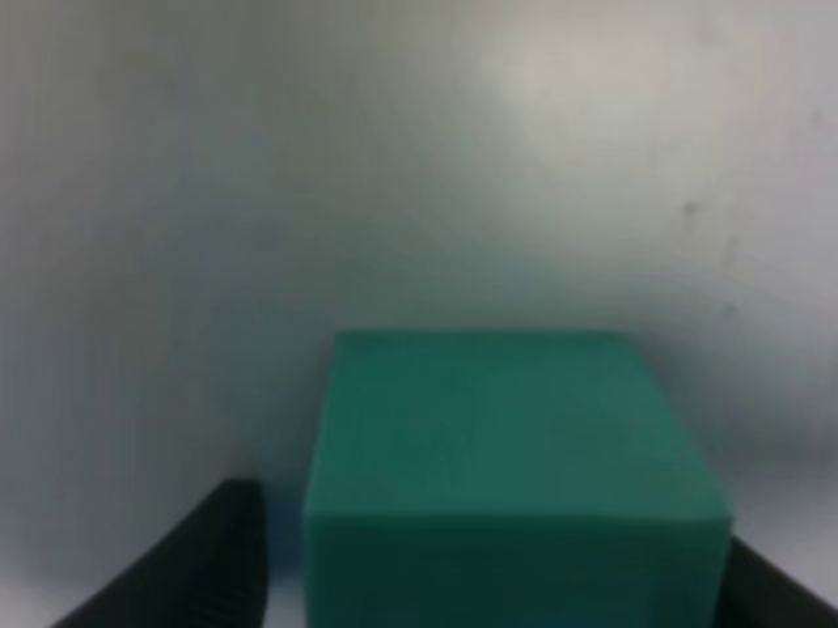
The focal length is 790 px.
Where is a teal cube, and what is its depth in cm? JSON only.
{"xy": [511, 480], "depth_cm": 7.7}
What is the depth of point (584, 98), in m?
0.09
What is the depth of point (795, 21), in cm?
8.9
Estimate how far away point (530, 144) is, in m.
0.09
